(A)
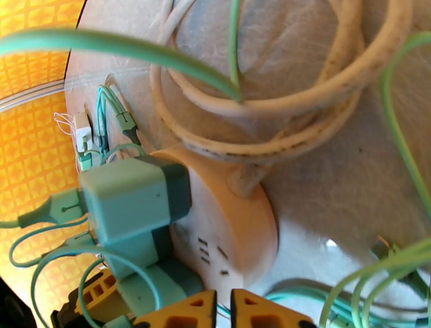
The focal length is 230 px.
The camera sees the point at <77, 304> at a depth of 4.4 inches.
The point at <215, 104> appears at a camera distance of 3.8 inches.
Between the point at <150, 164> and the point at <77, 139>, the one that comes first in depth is the point at <150, 164>.
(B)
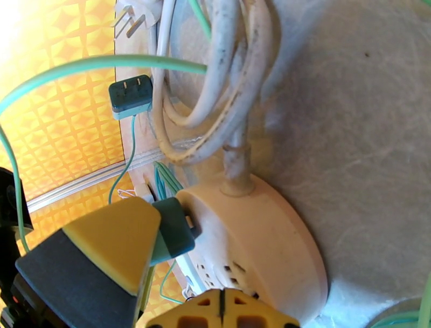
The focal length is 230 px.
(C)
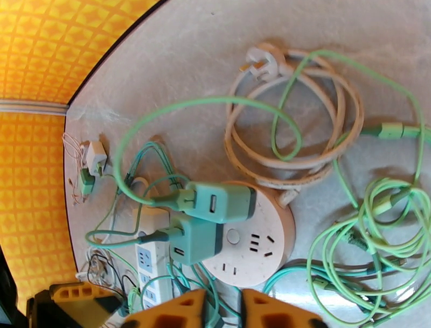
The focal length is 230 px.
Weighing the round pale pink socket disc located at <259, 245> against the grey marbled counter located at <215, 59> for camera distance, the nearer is the round pale pink socket disc.
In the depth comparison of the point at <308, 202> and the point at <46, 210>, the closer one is the point at <308, 202>.
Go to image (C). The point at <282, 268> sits 7.9 inches from the camera.
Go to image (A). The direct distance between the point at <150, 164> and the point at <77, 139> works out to 12.1 inches.
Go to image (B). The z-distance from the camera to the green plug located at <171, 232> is 3.7 inches.
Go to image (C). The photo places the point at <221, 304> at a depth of 9.4 inches.
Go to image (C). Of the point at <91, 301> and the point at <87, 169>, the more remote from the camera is the point at <87, 169>.
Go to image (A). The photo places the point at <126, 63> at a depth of 6.9 inches.
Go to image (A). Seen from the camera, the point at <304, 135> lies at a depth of 2.7 inches.
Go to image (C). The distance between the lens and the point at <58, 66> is 16.9 inches.
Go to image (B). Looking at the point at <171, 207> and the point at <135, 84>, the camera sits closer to the point at <171, 207>.
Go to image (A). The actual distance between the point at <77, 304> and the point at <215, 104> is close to 6.2 inches.
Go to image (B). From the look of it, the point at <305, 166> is 3.0 inches from the camera.
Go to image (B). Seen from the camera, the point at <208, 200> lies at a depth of 3.4 inches.
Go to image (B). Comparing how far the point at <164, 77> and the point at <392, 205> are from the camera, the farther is the point at <164, 77>.
